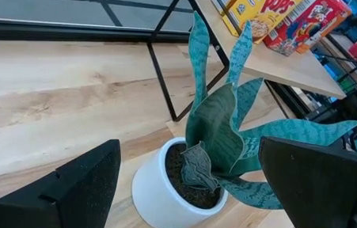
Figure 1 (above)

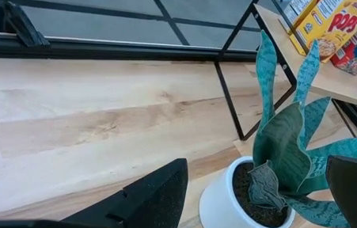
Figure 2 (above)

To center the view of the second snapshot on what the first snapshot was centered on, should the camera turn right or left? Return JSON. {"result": "right"}
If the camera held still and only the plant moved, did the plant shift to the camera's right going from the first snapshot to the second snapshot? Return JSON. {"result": "yes"}
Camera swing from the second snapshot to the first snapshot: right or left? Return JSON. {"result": "right"}
